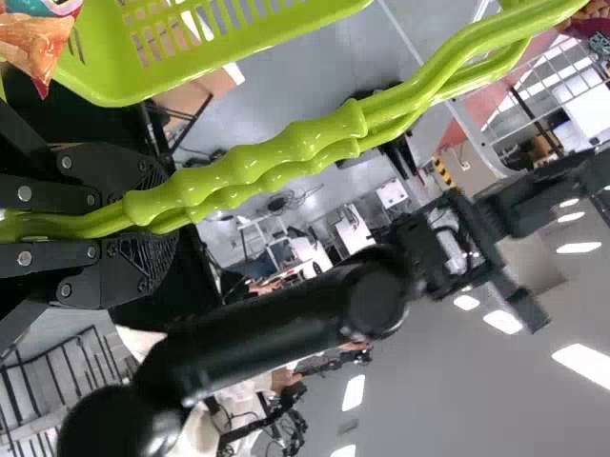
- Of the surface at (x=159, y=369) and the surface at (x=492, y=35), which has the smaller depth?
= surface at (x=492, y=35)
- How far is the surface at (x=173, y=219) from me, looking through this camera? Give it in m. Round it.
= 0.17
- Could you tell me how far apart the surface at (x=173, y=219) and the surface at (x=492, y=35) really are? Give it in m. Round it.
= 0.16
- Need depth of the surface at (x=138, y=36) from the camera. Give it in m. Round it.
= 0.36
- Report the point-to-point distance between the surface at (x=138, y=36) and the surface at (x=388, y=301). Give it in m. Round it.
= 0.36
